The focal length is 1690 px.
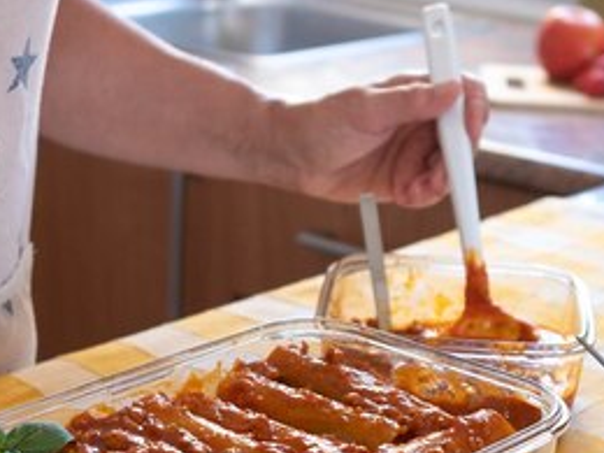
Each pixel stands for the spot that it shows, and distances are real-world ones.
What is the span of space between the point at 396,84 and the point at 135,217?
101cm

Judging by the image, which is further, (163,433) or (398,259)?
(398,259)

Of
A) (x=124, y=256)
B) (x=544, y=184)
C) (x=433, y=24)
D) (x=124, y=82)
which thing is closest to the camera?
(x=433, y=24)

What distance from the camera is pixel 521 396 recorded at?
100 cm

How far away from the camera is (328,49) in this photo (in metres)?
2.55

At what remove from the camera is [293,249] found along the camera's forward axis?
2.17 meters

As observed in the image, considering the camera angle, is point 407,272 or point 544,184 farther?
point 544,184

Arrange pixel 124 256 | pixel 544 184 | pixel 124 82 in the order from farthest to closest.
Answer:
pixel 124 256
pixel 544 184
pixel 124 82

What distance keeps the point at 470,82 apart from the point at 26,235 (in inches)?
14.8

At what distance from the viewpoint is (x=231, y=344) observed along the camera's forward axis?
3.57 ft

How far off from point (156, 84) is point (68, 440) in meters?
0.63

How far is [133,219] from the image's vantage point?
2345mm

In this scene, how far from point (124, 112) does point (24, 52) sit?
0.78 ft

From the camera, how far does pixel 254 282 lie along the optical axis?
87.6 inches

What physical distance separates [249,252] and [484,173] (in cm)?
36

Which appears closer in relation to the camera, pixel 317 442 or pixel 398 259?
pixel 317 442

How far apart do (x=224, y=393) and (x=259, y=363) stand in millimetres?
45

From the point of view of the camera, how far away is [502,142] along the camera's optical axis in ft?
6.73

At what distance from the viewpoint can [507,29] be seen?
278 cm

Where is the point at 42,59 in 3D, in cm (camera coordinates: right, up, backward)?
(-20, 13, -130)

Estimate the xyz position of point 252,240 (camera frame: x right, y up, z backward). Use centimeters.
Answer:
(-6, -2, -221)

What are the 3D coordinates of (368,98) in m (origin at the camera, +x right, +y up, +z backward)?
(0.05, 0.10, -1.35)

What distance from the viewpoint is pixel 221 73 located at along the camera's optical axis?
149cm
